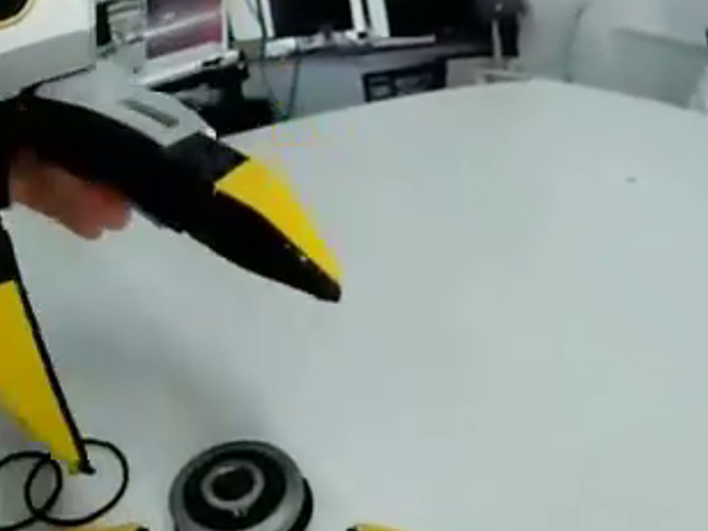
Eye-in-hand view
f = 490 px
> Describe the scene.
A hand-held device with black and yellow pointed fingers is over a large white table. A round black and silver part and thin black rings lie near the bottom of the view. Screens and other office equipment are in the background.
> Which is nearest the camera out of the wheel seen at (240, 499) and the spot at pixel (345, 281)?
The wheel seen at (240, 499).
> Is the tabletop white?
Yes, it's white.
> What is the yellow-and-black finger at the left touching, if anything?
Its tip appears to be at the thin black rings on the table.
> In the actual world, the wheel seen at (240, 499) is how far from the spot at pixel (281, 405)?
2.5 inches.
